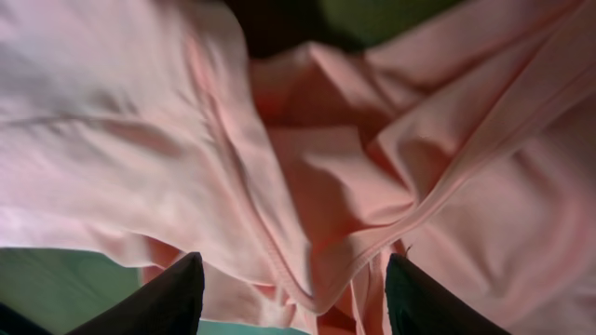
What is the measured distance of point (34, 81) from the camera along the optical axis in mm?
206

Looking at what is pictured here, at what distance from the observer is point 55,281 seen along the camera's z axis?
0.319 m

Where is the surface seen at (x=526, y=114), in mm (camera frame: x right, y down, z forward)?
(92, -20, 119)

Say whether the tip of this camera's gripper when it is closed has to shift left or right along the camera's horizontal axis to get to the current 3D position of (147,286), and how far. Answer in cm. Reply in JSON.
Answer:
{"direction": "left", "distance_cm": 3.4}

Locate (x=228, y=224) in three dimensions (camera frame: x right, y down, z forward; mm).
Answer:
(-31, 27, 141)

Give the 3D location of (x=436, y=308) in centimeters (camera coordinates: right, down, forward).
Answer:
(3.0, 3.0, 6.3)

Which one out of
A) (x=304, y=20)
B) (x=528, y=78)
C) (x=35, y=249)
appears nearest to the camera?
(x=528, y=78)

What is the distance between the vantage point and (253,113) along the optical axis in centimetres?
11.8

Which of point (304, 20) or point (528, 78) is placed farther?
point (304, 20)

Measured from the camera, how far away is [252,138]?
0.121 meters

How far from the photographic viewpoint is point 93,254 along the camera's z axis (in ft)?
0.894

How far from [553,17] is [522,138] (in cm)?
4.5

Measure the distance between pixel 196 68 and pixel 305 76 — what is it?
5.0 centimetres

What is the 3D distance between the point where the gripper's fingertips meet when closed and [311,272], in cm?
3.4

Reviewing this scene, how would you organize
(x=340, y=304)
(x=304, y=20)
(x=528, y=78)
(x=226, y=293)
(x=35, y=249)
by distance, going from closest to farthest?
(x=528, y=78)
(x=304, y=20)
(x=340, y=304)
(x=226, y=293)
(x=35, y=249)

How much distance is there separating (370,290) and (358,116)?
4.10 inches

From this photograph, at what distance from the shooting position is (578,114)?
0.390 ft

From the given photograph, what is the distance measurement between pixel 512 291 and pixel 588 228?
4.5 centimetres

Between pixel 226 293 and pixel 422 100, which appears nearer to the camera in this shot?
pixel 422 100

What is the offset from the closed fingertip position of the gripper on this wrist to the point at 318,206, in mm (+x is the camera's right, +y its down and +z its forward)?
(10, -18, 36)

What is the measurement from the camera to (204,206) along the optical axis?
14.4 centimetres

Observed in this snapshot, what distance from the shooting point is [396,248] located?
0.164 m

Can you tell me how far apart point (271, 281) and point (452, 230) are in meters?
0.092

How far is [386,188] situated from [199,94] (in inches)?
3.31

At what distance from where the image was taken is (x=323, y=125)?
14.5 centimetres

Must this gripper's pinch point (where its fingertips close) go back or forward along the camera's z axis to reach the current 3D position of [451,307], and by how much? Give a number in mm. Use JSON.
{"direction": "back", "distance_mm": 33}
